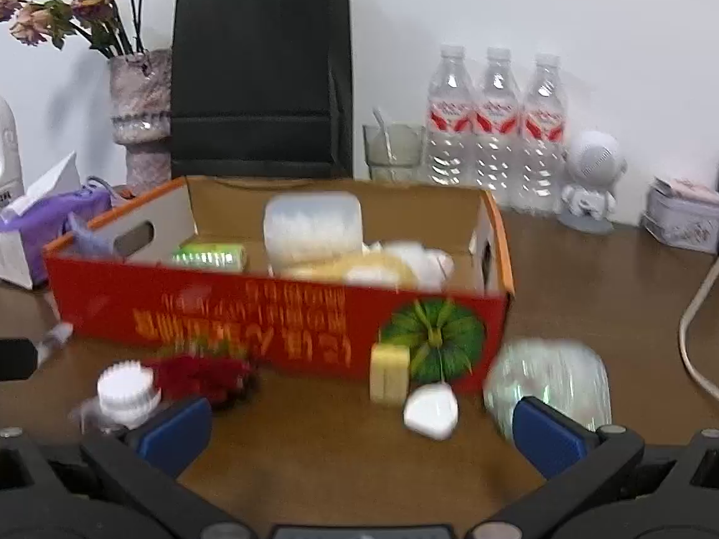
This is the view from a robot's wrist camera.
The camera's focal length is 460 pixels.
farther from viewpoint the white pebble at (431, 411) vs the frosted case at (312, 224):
frosted case
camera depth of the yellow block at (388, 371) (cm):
25.4
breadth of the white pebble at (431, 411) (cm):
3.0
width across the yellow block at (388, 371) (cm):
2.2
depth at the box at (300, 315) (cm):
26.2
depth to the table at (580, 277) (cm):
43.0
